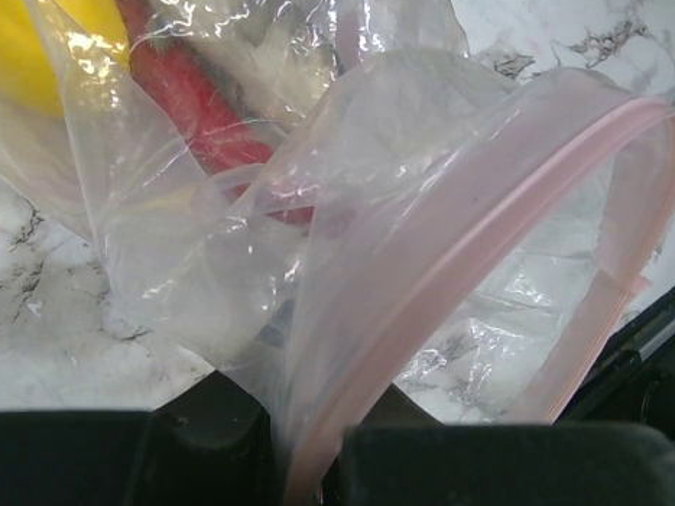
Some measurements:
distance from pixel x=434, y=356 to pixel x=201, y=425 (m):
0.268
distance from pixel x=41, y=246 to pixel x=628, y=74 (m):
0.420
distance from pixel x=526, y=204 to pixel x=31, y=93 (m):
0.176
